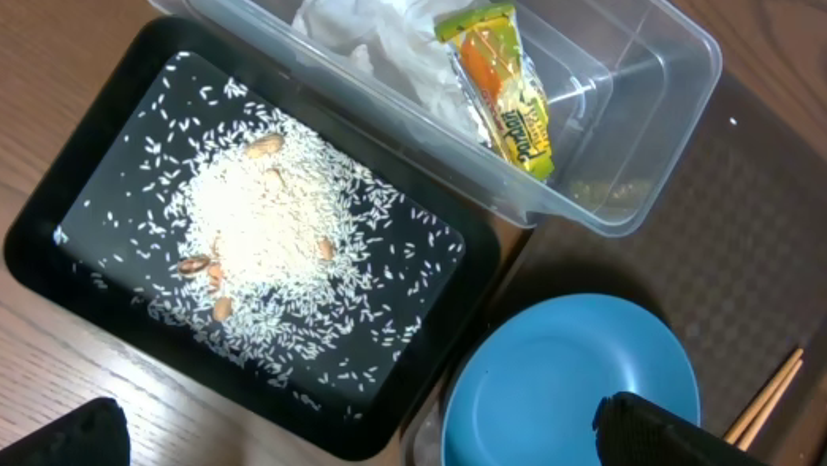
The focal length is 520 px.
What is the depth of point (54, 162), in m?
0.328
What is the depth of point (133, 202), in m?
0.342
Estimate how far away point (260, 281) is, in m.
0.360
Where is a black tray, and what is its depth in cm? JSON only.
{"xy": [54, 271], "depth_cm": 33.7}
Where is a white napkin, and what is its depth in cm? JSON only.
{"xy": [374, 5], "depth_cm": 33.5}
